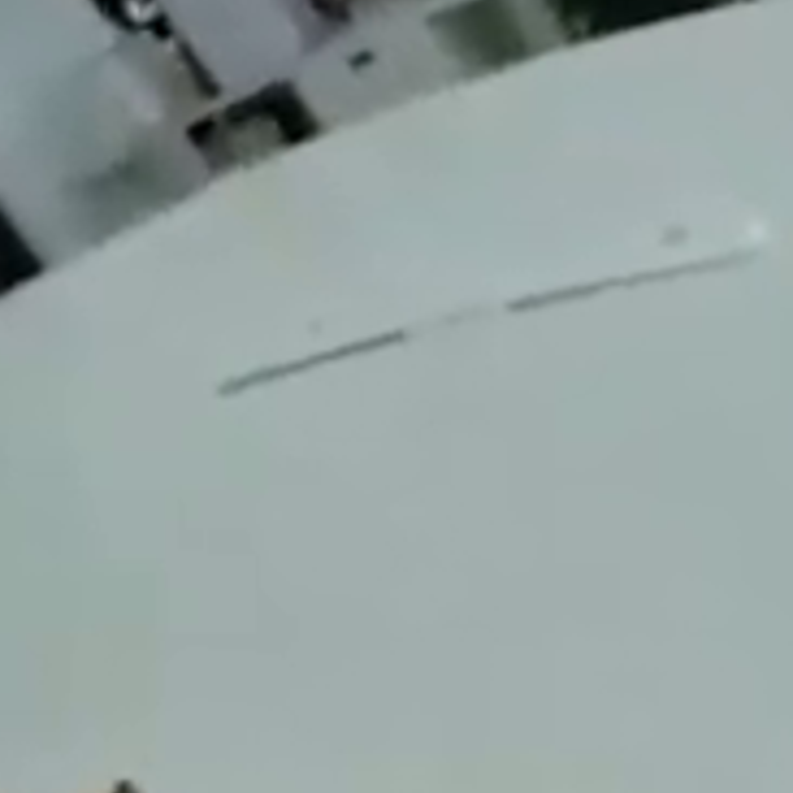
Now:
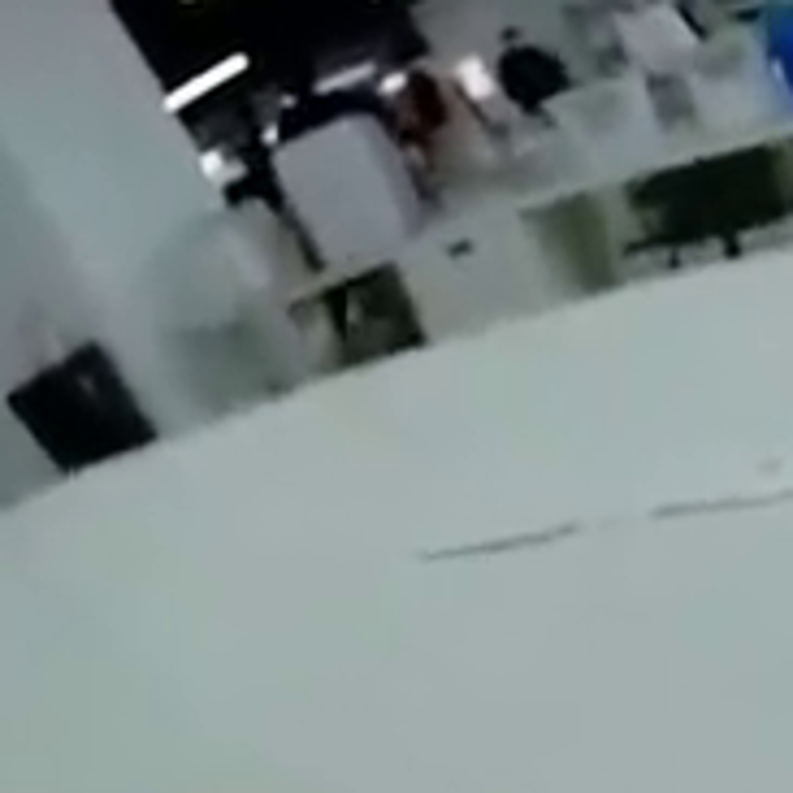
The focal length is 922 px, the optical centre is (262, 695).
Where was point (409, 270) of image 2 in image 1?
[307, 85]
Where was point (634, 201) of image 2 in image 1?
[556, 6]
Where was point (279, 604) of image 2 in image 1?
[62, 466]
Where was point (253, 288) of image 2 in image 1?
[146, 122]
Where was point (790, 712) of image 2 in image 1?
[682, 604]
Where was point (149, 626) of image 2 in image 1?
out of view
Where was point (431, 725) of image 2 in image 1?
[175, 626]
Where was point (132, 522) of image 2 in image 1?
out of view
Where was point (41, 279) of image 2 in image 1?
out of view
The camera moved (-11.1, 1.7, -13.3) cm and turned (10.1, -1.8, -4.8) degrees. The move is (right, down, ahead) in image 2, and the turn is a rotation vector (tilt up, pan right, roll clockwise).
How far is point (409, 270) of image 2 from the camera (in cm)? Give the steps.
Same point in image 1: (307, 85)
Lens distortion: too large to triangulate
Depth by eye ≈ 235.2 cm
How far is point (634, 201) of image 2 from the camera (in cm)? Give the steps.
Same point in image 1: (556, 6)
Lens distortion: too large to triangulate
Depth by eye ≈ 281.1 cm
